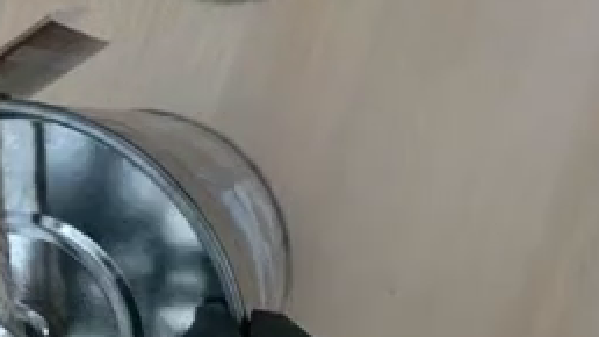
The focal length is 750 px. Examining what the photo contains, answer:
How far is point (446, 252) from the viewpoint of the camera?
0.209 meters

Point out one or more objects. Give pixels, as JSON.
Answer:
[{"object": "paper tag", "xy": [26, 56]}]

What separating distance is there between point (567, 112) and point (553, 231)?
3.2 centimetres

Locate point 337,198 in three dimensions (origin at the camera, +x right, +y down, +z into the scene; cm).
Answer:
(1.0, 0.9, 21.5)

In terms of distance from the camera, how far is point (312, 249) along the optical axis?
0.212 meters

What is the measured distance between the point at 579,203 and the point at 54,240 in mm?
149

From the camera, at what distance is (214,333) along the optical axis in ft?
0.310

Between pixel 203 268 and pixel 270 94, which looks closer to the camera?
pixel 203 268

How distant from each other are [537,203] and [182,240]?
129mm

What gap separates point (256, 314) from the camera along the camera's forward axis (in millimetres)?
104

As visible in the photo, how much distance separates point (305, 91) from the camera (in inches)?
8.72

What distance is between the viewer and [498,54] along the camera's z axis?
0.718ft

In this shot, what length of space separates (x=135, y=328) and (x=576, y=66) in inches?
6.07

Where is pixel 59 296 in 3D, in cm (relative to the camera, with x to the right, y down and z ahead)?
(-3.5, 1.9, 10.6)

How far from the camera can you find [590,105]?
0.702 feet

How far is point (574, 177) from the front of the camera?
0.211 meters
